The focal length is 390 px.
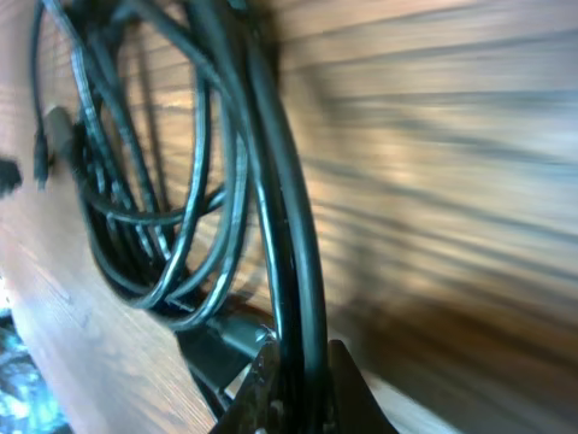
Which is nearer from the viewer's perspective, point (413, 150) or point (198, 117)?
point (413, 150)

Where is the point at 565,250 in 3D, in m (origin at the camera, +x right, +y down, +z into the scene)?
(0.044, 0.005, 0.058)

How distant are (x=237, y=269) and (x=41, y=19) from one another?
0.611 feet

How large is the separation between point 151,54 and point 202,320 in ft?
0.299

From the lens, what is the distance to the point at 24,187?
1.156ft

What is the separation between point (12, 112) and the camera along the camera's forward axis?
1.026ft

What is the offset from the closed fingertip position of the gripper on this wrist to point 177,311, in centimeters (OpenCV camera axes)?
(-4.6, -0.1, 4.7)

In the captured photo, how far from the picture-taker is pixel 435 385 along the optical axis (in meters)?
0.082

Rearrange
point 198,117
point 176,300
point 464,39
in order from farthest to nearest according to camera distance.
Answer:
point 176,300 → point 198,117 → point 464,39

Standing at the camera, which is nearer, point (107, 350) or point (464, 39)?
point (464, 39)

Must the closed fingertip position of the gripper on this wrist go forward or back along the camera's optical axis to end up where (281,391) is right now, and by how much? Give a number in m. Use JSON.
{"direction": "back", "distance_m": 0.025}

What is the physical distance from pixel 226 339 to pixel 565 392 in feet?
0.304

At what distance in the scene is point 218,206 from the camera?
12.3cm

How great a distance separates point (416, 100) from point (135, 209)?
128 mm

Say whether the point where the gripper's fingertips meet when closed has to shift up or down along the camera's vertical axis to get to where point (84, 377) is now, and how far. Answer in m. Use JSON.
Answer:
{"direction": "down", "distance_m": 0.112}

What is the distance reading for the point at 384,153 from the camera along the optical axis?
78mm

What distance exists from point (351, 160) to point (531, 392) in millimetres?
56

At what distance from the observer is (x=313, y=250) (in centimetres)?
7.3

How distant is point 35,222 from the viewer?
0.355 m

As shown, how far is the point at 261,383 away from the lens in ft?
0.226

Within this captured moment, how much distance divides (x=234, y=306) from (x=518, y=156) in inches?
3.88

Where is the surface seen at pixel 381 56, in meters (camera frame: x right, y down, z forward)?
(0.018, -0.031, 0.074)

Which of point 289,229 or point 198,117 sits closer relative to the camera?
point 289,229

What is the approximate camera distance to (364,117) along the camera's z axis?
8.0 cm

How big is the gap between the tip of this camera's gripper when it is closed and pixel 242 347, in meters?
0.034

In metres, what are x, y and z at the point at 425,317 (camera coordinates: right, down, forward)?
(0.029, 0.021, 0.080)

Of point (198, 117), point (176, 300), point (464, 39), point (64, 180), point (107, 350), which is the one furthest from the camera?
point (107, 350)
